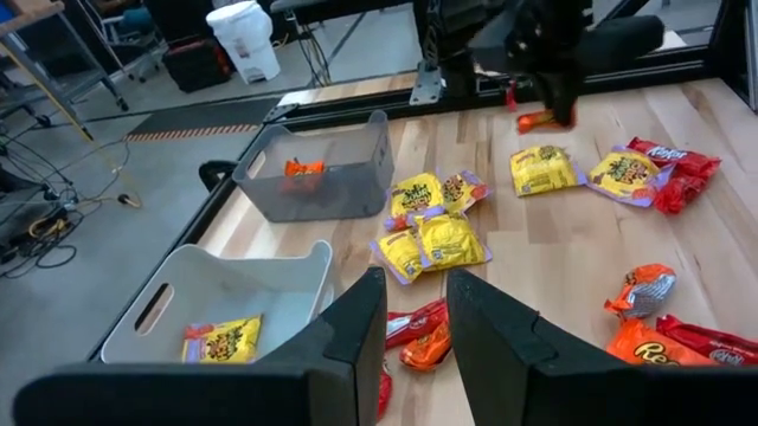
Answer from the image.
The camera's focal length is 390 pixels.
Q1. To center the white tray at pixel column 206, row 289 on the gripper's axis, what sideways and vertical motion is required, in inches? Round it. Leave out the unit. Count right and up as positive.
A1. -8, -7

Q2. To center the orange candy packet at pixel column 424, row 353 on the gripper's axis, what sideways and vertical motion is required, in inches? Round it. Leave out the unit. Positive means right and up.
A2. 1, -6

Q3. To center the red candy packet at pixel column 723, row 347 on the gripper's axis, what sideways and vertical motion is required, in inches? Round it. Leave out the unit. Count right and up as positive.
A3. 9, -5

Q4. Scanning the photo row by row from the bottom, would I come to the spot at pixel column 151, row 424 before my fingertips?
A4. yes

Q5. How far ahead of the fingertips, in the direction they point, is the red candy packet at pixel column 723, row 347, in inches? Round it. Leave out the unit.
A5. 5

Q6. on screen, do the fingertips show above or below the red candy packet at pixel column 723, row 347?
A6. above

